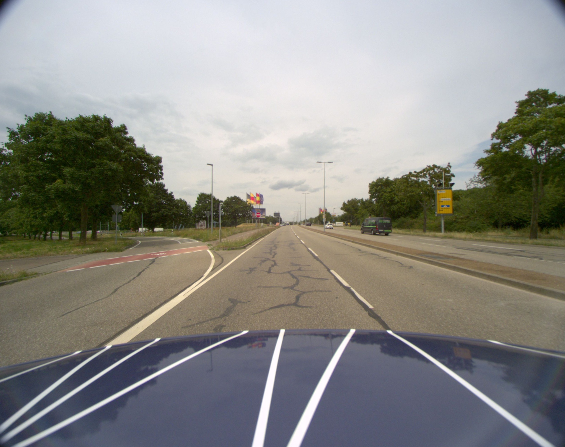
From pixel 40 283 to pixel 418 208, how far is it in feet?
186

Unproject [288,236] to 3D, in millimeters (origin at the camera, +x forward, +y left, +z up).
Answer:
(28210, -853, -1761)

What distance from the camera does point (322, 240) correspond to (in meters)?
20.4

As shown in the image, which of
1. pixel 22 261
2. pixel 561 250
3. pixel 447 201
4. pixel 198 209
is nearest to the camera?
pixel 22 261

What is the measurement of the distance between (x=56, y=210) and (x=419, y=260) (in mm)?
35110

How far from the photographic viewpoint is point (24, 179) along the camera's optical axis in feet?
44.4

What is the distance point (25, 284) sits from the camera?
22.7 ft

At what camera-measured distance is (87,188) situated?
17.8 metres

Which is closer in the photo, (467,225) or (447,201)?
(447,201)

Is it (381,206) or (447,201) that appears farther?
(381,206)

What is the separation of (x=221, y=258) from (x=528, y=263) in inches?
536

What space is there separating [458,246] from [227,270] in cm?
1737

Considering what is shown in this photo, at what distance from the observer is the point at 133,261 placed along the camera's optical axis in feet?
36.0

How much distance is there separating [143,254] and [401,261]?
14.9 m

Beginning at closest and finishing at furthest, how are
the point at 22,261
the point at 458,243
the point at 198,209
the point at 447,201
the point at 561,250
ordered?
1. the point at 22,261
2. the point at 561,250
3. the point at 458,243
4. the point at 447,201
5. the point at 198,209

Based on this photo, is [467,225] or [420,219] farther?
[420,219]

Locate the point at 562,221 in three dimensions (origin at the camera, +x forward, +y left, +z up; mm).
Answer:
(28809, -38956, 290)

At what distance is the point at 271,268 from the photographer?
760 centimetres

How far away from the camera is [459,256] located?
33.6 feet

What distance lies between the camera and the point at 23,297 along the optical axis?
18.2 ft

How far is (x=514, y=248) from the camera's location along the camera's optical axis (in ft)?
49.8

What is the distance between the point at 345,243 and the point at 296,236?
39.0 feet

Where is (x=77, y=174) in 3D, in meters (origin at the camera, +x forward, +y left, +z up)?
(14.60, 14.38, 3.40)
